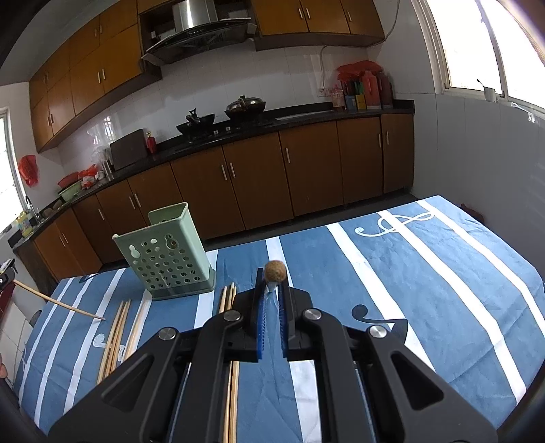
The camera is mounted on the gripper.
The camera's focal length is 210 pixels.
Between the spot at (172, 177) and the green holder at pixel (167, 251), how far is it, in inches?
approximately 48.3 in

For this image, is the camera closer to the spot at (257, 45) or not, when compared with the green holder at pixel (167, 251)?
no

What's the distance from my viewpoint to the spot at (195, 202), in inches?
approximately 57.2 in

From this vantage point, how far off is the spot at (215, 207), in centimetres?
approximately 149.2 cm

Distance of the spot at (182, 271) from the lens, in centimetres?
approximately 31.3 cm

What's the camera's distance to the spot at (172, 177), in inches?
approximately 52.5 in

